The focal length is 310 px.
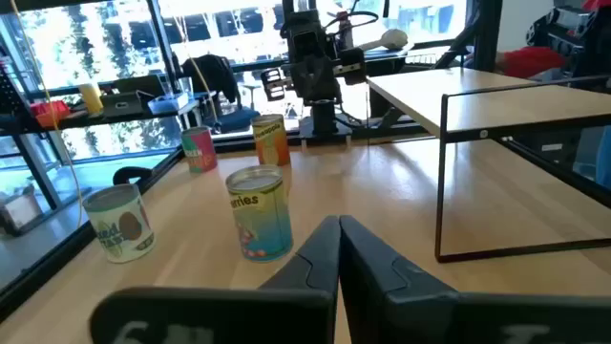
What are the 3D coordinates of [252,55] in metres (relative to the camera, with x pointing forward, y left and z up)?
(3.145, 0.569, 1.220)

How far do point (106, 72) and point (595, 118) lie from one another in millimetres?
3849

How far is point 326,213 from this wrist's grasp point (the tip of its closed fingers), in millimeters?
350

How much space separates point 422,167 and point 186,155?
0.48 metres

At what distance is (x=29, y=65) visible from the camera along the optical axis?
2729 mm

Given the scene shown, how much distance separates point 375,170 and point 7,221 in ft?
10.27

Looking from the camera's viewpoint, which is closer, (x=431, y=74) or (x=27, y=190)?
(x=431, y=74)

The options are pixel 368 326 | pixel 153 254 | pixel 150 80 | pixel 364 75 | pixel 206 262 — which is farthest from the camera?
pixel 150 80

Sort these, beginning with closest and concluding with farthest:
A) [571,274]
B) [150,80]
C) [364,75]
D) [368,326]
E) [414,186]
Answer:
[368,326] → [571,274] → [414,186] → [364,75] → [150,80]

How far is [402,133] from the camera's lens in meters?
0.75

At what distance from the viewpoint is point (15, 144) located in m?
2.67

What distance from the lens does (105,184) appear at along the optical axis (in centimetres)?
311.7

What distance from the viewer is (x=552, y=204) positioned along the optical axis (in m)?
0.41

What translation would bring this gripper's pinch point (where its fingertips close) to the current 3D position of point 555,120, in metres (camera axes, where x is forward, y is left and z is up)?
(0.166, -0.212, 0.068)

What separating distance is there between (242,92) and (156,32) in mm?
991

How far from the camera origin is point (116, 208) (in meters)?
0.38

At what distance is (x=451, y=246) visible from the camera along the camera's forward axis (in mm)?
360

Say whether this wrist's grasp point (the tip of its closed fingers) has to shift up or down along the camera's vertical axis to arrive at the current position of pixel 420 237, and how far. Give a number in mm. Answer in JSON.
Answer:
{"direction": "down", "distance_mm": 58}

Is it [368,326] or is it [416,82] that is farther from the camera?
[416,82]

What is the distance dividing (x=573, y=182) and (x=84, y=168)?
4438 millimetres

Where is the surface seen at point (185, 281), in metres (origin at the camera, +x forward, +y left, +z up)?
(0.358, 0.143, -0.123)

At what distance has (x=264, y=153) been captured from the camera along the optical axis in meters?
0.64

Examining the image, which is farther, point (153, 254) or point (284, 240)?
point (153, 254)

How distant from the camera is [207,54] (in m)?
2.93

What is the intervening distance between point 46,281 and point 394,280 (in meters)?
0.48

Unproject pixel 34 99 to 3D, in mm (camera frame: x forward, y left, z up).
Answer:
(2518, 2253, 623)

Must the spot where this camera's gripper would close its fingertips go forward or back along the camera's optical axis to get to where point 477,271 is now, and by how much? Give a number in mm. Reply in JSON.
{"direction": "forward", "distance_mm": 209}
